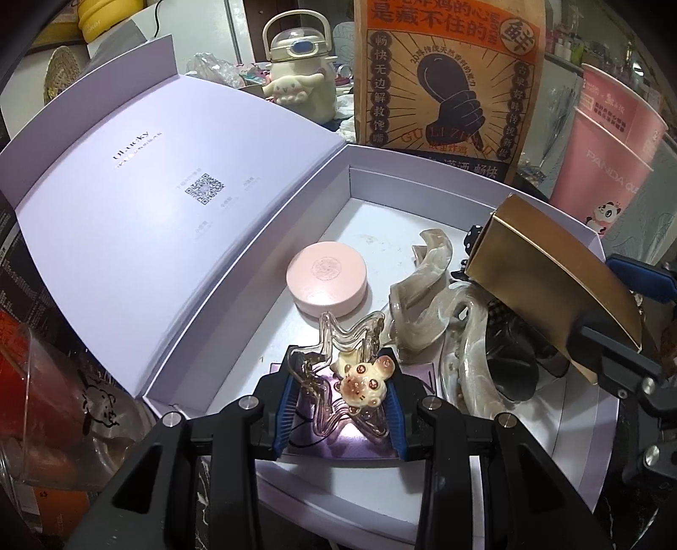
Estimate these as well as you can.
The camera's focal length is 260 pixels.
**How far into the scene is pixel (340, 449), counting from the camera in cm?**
10.8

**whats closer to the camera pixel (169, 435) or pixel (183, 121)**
pixel (169, 435)

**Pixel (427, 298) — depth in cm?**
14.0

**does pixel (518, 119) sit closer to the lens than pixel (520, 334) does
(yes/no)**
no

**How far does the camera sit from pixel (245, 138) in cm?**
15.5

